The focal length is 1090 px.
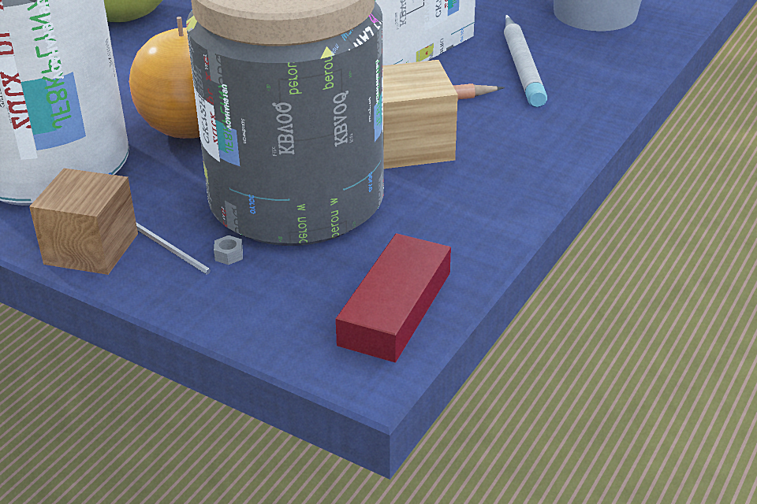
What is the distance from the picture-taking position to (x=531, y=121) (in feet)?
2.02

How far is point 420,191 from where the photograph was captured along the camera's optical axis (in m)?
0.56

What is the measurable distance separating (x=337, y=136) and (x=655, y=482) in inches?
39.81

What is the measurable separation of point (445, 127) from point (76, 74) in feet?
0.62

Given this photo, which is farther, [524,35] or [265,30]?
[524,35]

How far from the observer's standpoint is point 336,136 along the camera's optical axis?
0.49 m

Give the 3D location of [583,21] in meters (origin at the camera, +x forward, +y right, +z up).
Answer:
(0.706, 0.133, 0.149)

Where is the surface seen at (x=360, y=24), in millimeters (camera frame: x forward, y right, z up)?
(477, -8, 100)

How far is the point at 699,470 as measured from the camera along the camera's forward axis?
4.535ft

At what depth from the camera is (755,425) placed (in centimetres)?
144.3

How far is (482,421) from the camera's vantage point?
145.3 cm

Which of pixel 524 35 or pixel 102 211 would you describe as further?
pixel 524 35

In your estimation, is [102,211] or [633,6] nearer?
[102,211]

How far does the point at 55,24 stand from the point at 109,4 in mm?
200

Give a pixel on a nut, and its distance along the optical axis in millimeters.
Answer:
[228,250], 512 millimeters

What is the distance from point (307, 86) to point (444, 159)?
135mm

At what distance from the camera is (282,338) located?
47.2cm

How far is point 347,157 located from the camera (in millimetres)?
499
